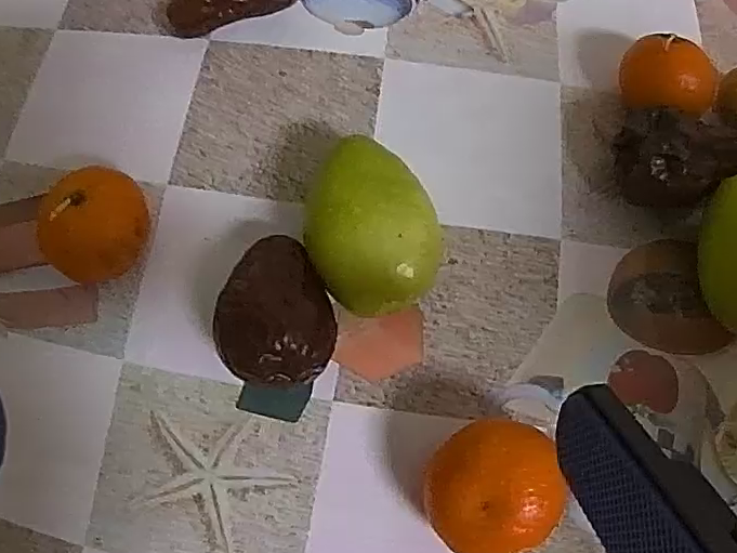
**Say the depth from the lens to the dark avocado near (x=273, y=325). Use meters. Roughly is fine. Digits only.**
0.17

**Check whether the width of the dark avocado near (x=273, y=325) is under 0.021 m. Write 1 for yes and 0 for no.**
0

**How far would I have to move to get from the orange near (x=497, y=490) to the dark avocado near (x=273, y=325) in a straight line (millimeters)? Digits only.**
72

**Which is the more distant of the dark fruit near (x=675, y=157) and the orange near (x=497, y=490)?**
dark fruit

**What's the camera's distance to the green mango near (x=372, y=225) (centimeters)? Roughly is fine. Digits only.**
17

